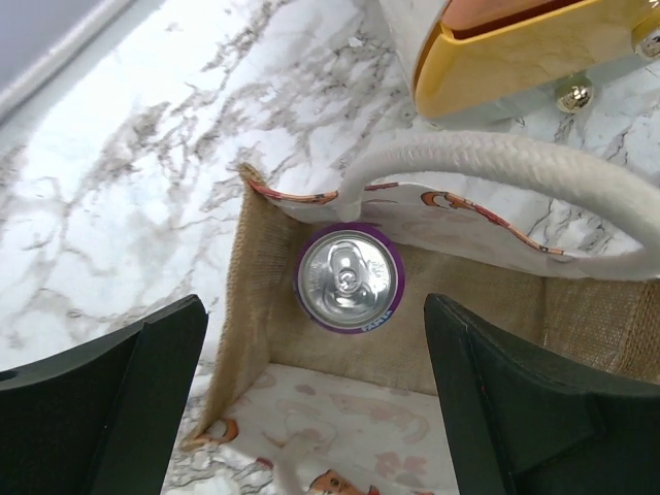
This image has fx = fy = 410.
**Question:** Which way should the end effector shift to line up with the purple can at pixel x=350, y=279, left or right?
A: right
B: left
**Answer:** A

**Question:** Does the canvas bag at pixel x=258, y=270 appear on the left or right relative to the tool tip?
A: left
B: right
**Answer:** A

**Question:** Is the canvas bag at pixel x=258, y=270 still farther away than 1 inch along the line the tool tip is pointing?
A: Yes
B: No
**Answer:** A

